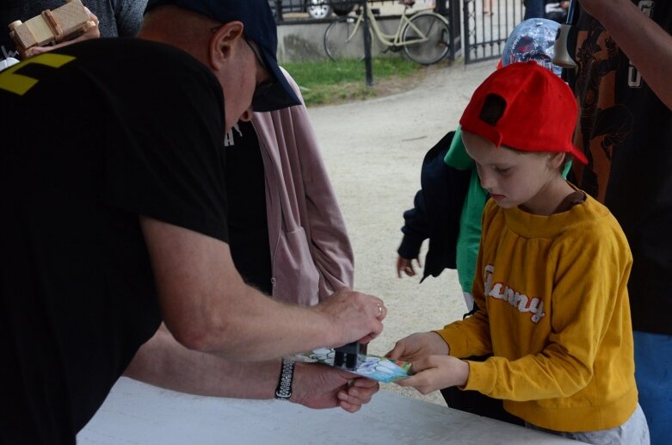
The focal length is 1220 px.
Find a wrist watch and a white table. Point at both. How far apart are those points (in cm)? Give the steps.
Wrist watch: at (285, 380), depth ≈ 178.4 cm
White table: at (287, 422), depth ≈ 181.9 cm
Gap across the image ≈ 6.7 cm
Depth gap = 181.9 - 178.4 = 3.5 cm
Distance = √(gap across the image² + depth gap²) = √(6.7² + 3.5²) = 7.6 cm
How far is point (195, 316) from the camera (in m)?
1.41
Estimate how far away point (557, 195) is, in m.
1.76
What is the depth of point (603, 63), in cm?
196.2
